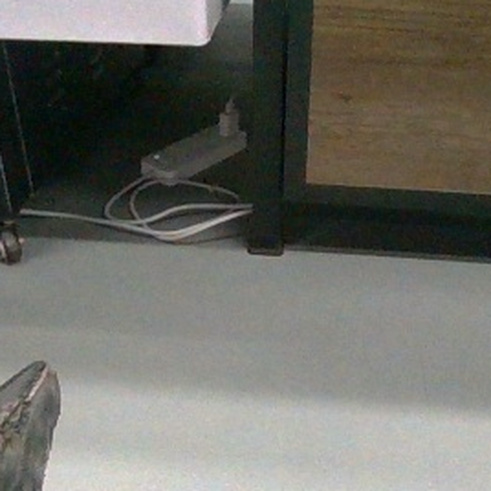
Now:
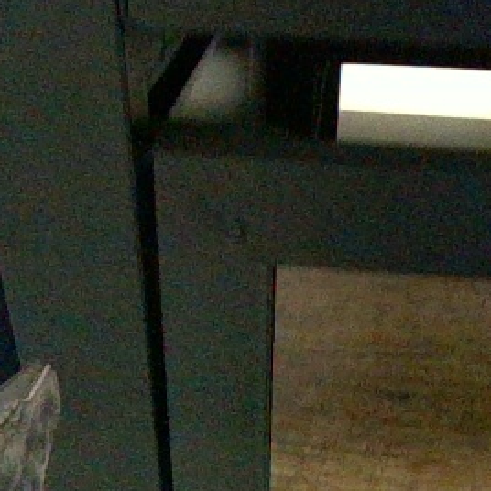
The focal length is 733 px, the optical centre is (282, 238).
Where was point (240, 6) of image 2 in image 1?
moved
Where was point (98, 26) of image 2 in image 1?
moved
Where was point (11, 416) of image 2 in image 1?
on the gripper
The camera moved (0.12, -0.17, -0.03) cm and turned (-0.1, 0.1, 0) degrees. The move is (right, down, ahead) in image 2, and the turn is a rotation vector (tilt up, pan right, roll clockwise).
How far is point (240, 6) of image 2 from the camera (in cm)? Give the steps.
Same point in image 1: it moved, so can't triangulate
Estimated depth ≈ 15.1 cm
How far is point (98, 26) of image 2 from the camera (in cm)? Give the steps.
Same point in image 1: it moved, so can't triangulate
Estimated depth ≈ 15.4 cm
